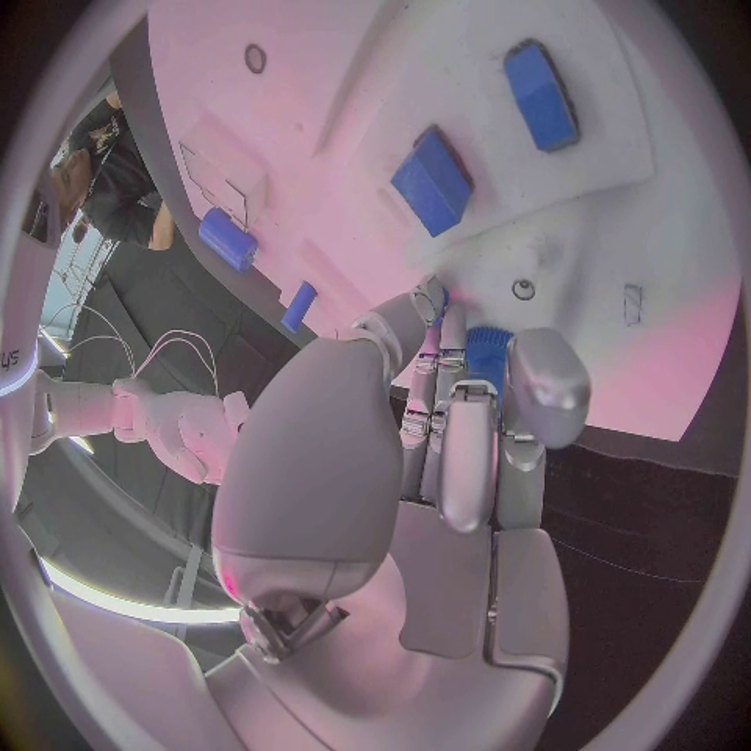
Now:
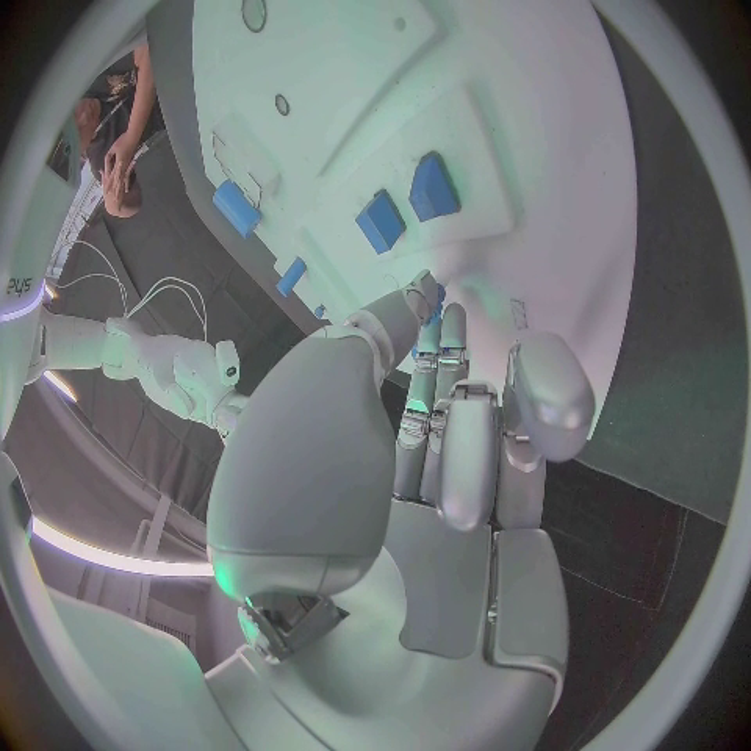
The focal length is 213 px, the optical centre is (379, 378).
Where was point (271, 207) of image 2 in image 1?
[264, 226]
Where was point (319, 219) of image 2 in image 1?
[326, 221]
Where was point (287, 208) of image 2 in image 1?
[282, 221]
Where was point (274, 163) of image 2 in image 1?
[258, 161]
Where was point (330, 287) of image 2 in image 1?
[349, 310]
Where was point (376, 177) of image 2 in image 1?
[417, 110]
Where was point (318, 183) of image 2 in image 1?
[319, 165]
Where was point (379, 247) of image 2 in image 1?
[436, 224]
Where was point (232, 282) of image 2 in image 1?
[243, 325]
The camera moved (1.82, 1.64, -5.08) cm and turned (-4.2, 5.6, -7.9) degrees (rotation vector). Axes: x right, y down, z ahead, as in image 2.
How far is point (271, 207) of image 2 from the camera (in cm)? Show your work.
In image 1: (264, 226)
Lens distortion: too large to triangulate
Depth: about 19.2 cm
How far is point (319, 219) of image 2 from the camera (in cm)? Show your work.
In image 1: (326, 221)
Lens distortion: too large to triangulate
Depth: about 16.0 cm
